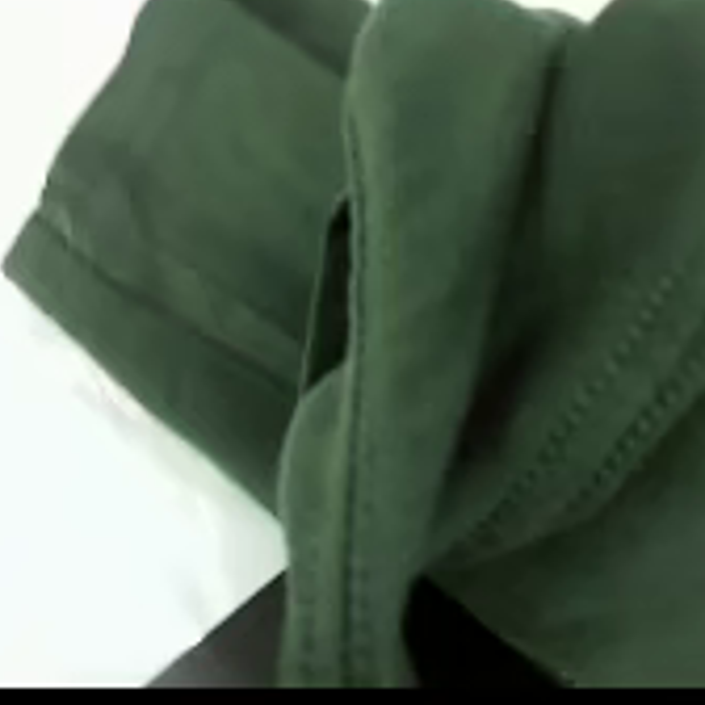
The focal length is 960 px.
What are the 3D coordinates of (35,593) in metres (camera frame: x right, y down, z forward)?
(-0.120, 0.092, 0.360)

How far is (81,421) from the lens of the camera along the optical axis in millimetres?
335

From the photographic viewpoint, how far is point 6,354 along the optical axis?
1.129 feet

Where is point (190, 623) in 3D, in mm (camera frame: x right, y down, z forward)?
(-56, 94, 329)

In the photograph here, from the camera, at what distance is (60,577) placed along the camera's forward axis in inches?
13.89

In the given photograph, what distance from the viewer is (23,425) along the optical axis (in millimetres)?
347

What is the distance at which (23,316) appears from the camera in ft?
1.107

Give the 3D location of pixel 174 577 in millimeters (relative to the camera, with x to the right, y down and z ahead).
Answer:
(-62, 78, 329)

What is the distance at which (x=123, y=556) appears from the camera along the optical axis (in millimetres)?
338

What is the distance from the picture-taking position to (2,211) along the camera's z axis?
0.332 metres

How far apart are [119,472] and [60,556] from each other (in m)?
0.047

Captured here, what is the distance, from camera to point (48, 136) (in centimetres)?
32.0

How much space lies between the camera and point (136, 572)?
0.337m
